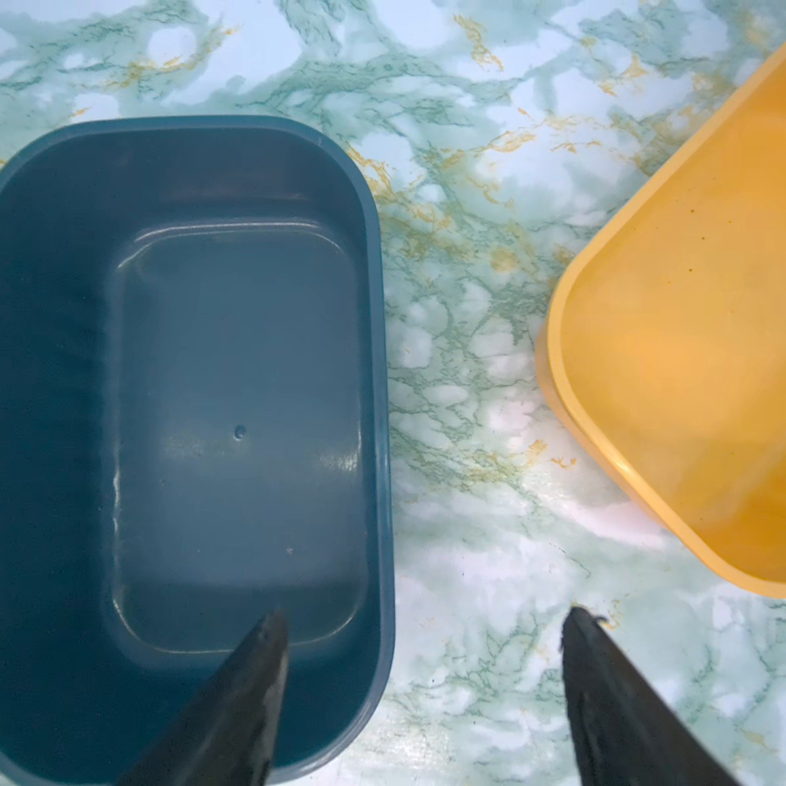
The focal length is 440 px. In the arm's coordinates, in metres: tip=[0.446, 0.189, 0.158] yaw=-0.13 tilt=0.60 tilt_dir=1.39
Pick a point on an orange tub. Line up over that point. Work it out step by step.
Orange tub: at (779, 339)
Spot straight below the gripper: (406, 523)
Error right in the image ≈ 0.210 m
Error up in the image ≈ 0.093 m
Image right, in the arm's axes = (cos(yaw), sin(yaw)) = (cos(-0.13), sin(-0.13)) = (0.992, -0.130)
Image up, in the arm's axes = (-sin(yaw), cos(yaw)) = (0.130, 0.992)
Move = error right × image right + error up × image up = 0.210 × (0.992, -0.130) + 0.093 × (0.130, 0.992) = (0.220, 0.065) m
Target = tip + move = (0.446, 0.189) + (0.220, 0.065) = (0.666, 0.254) m
Distance to move = √(0.220² + 0.065²) = 0.229 m
Already lined up (within 0.02 m)? 0.229 ≥ 0.02, so no
